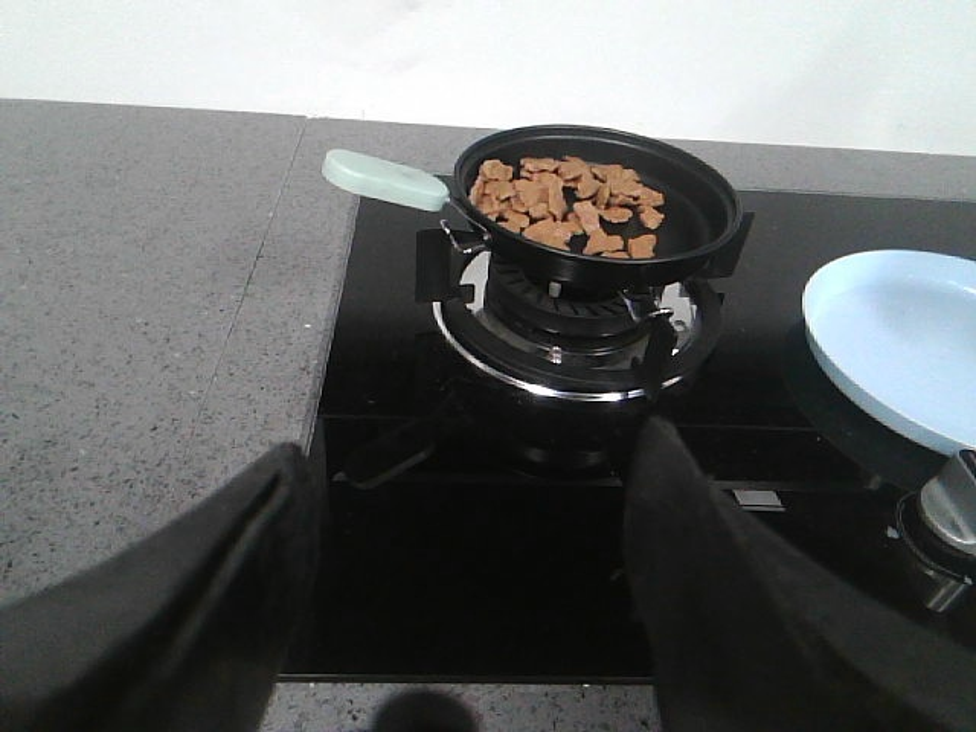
Query: What would a ruler say the pale mint handle is, lengthwise (cm)?
Result: 6.3
Query: Quick one: the pale mint handle or the black frying pan, which is farther out from the camera?
Result: black frying pan
